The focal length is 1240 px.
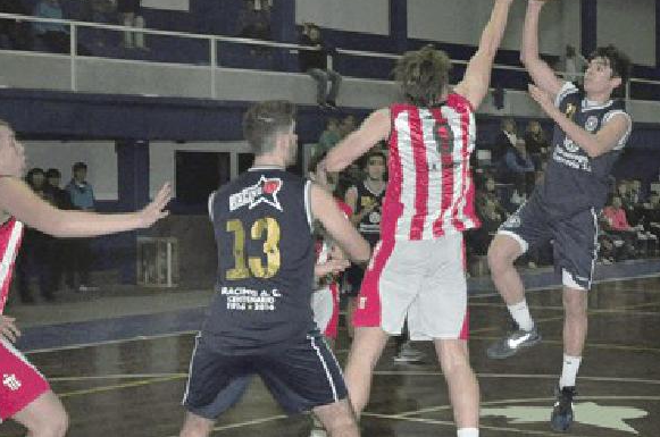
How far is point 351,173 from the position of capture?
1297 centimetres

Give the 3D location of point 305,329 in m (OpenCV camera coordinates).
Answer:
(-0.11, 0.47, 5.29)

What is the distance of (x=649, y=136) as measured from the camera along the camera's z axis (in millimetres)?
31131

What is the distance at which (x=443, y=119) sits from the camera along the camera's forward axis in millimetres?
6283

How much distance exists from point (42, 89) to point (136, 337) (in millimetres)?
5226

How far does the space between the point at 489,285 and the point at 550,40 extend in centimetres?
1518

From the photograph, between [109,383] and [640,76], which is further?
[640,76]

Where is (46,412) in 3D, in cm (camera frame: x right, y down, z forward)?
(-120, 82, 522)

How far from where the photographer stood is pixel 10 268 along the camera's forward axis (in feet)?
17.7

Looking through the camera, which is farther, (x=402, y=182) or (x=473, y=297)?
(x=473, y=297)

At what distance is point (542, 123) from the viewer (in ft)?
92.9

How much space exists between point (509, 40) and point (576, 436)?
25.1 m

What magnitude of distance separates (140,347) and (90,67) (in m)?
6.78

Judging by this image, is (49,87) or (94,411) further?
(49,87)

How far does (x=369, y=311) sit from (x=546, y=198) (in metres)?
2.59

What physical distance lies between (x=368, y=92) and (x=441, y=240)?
17532 mm

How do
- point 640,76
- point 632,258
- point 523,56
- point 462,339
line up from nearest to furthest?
1. point 462,339
2. point 523,56
3. point 632,258
4. point 640,76

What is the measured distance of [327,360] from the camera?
5338mm

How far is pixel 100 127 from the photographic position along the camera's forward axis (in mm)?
19125

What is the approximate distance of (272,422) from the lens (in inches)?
353

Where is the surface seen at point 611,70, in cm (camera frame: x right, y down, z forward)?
(187, -98, 831)

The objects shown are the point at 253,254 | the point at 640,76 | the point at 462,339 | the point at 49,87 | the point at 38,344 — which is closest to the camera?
the point at 253,254

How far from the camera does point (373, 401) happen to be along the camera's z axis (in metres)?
9.83
